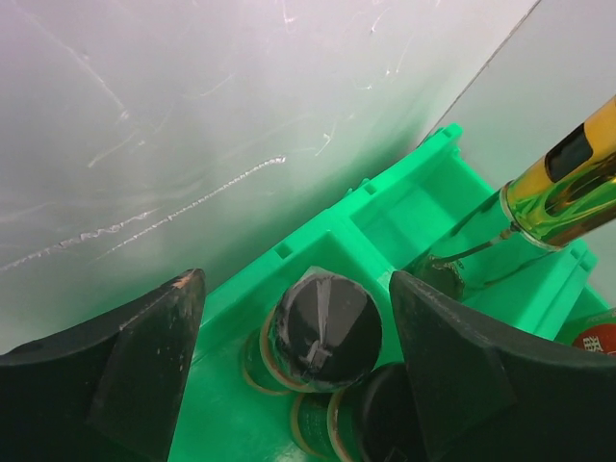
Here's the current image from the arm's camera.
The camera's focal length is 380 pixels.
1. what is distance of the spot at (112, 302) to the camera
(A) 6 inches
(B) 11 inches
A
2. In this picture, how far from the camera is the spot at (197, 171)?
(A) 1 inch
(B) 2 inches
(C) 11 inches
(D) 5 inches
D
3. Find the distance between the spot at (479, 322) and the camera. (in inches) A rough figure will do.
4 inches
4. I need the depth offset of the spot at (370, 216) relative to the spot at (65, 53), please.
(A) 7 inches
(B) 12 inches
A
